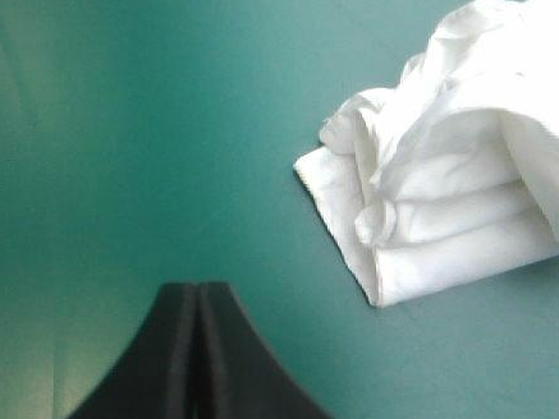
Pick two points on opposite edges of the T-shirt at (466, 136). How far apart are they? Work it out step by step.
Physical size ≈ 13.6 cm
Opposite edges: (442, 20), (495, 274)
Size in the image = √((495 − 442)² + (274 − 20)²) = 259 px
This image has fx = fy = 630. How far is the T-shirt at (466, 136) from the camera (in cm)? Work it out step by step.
Depth = focal length × physical size / size in the image = 630 × 13.6 / 259 = 33.1 cm
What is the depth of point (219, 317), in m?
0.10
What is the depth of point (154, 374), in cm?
8.4
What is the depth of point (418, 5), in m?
0.38
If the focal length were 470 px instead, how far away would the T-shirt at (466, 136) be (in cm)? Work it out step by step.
Depth = focal length × physical size / size in the image = 470 × 13.6 / 259 = 24.7 cm
